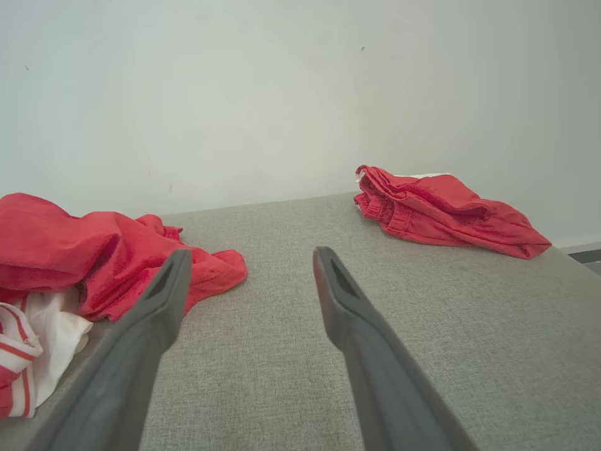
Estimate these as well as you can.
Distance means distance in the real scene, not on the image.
**Question:** So how far is point (x=251, y=22) from point (x=134, y=171)?
**Answer:** Roughly 33.4 cm

**Question:** Would you say point (x=287, y=16) lies more than 30 cm from where the camera is?
**Answer:** Yep

**Question:** Find the distance between point (x=406, y=187) and the camera.
**Answer:** Roughly 34.4 cm

